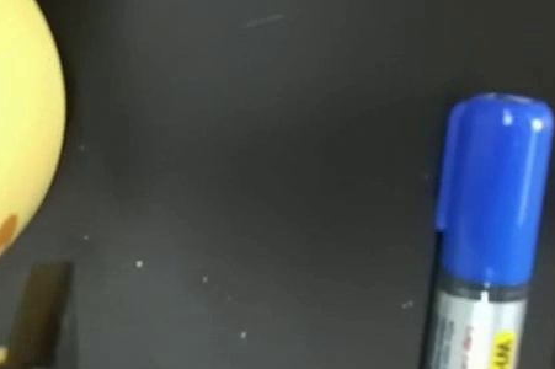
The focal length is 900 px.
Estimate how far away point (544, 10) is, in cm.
17.9
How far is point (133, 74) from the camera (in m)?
0.195
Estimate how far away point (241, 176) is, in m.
0.197
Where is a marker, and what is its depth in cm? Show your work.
Pixel: (501, 126)
Edge pixels: (434, 289), (525, 302)
Apparent span = sqrt((525 - 434)^2 + (302 - 289)^2) = 92 px
Actual span: about 1.8 cm
Depth = focal length * actual span / apparent span = 900 * 1.8 / 92 = 17.6 cm
